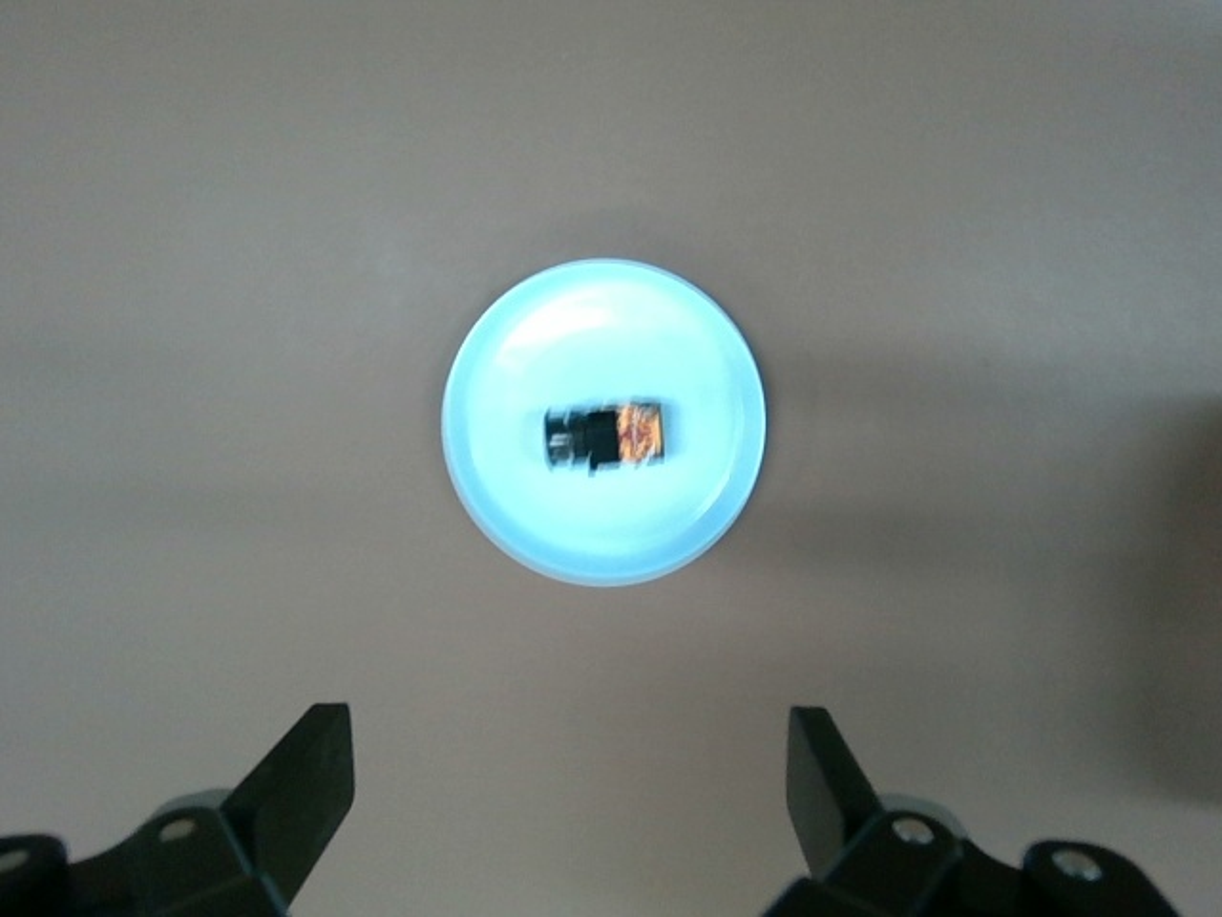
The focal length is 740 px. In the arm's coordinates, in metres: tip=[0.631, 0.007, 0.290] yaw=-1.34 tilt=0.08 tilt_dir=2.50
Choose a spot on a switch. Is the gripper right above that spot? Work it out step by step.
Switch: at (611, 436)
Where the gripper would land: (630, 502)
Offset right in the image: about -0.008 m
Offset up in the image: about 0.043 m
Image right, in the arm's axes = (cos(yaw), sin(yaw)) = (cos(-1.34), sin(-1.34)) = (0.229, -0.973)
Image up, in the arm's axes = (-sin(yaw), cos(yaw)) = (0.973, 0.229)
Move = offset right * image right + offset up * image up = -0.008 * (0.229, -0.973) + 0.043 * (0.973, 0.229) = (0.040, 0.018) m
Goal = tip + move = (0.631, 0.007) + (0.040, 0.018) = (0.671, 0.025) m
Length of the move = sqrt(0.040^2 + 0.018^2) = 0.044 m
Lined up (within 0.02 m)? 0.044 >= 0.02, so no
